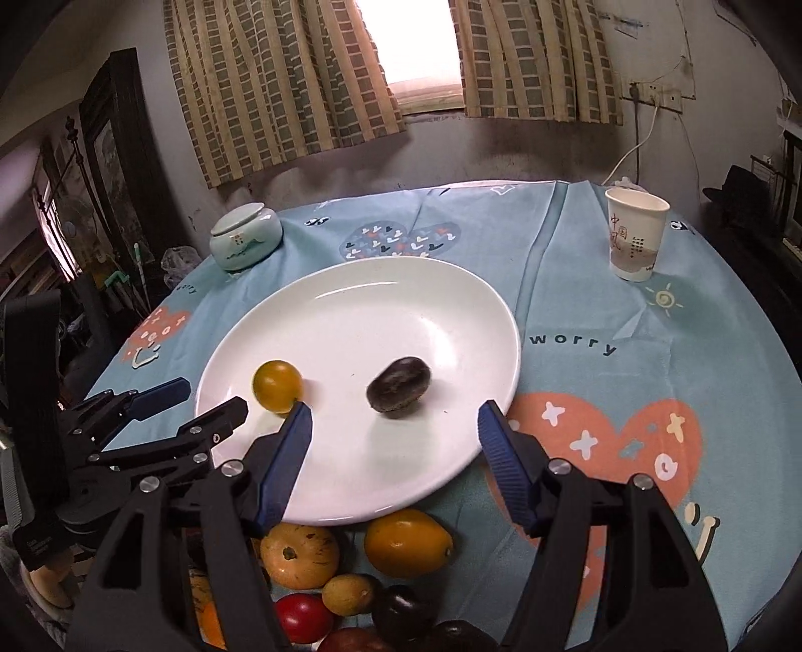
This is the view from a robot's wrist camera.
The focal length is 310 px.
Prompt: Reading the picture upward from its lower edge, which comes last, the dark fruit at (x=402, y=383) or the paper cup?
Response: the paper cup

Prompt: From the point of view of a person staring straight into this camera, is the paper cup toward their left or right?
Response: left

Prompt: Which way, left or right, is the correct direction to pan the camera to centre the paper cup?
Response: right

